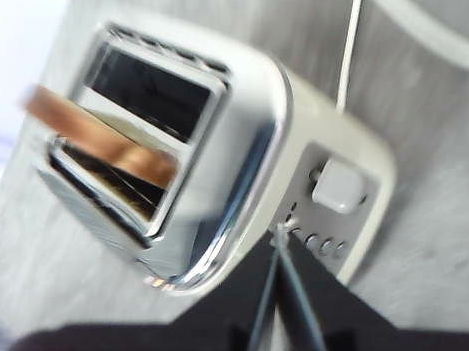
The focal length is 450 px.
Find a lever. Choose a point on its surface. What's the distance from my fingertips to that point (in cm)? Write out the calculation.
Where the fingertips would meet: pixel (286, 238), depth ~ 13.4 cm
Lever: pixel (340, 186), depth ~ 25.0 cm
Ahead = object depth - fingertip depth = 25.0 - 13.4 = 11.6 cm
Right of the fingertips ~ 3.0 cm
Down from the fingertips ~ -0.6 cm
Distance = sqrt(ahead**2 + right**2 + down**2) = sqrt(11.6**2 + 3.0**2 + (-0.6)**2) = 12.0 cm
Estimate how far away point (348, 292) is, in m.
0.09
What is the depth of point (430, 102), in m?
0.38
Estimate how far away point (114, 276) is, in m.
0.56
